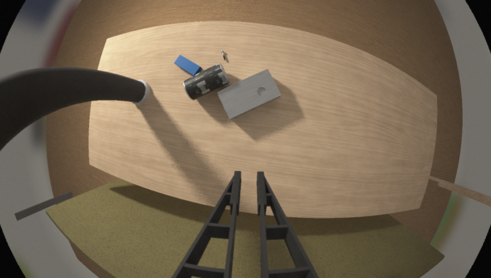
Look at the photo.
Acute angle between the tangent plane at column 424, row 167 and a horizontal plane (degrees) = 0 degrees
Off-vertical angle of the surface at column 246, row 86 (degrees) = 90 degrees
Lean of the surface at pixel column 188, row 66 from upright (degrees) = 90 degrees
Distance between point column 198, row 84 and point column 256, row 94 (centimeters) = 16.1 cm
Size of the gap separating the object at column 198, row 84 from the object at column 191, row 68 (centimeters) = 1.1 cm
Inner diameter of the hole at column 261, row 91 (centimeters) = 2.4 cm
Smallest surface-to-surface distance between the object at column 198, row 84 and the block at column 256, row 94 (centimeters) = 1.2 cm
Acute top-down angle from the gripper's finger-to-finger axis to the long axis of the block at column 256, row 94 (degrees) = 26 degrees
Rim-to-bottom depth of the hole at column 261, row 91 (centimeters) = 0.5 cm
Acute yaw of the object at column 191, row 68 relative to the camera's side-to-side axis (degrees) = 35 degrees
